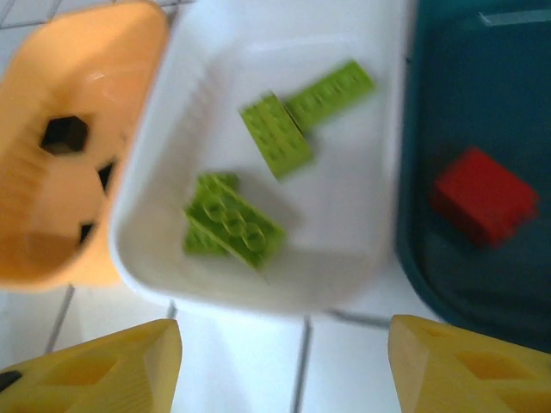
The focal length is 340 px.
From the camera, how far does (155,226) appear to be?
23.4 cm

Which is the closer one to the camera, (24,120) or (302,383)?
(302,383)

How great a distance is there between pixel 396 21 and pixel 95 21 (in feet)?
0.865

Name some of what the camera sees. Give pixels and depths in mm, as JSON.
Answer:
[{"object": "glossy white tray", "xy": [146, 232], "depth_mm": 225}]

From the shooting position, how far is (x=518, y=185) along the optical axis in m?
0.176

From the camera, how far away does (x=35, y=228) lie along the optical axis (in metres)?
0.308

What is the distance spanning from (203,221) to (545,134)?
0.728 ft

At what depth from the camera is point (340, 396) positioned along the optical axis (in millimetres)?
195

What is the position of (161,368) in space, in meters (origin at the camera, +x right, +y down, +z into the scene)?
(-0.027, 0.038, 0.080)

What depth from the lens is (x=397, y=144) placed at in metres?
0.169

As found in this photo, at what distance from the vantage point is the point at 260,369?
0.699 ft

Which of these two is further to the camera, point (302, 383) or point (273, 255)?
point (273, 255)

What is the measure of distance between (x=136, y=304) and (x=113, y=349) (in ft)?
0.657

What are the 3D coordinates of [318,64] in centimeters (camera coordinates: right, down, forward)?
(3.6, -12.1, 28.1)

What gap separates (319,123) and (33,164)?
0.269 m

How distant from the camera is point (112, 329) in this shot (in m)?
0.253

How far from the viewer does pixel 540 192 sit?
0.200 m
